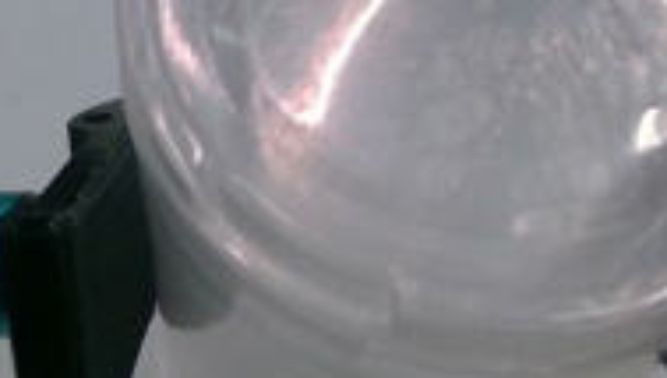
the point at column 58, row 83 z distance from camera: 26.8 cm
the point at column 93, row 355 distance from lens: 8.1 cm
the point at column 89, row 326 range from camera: 7.9 cm
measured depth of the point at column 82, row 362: 7.9 cm
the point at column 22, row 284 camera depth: 7.6 cm
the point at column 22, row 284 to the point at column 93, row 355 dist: 1.1 cm
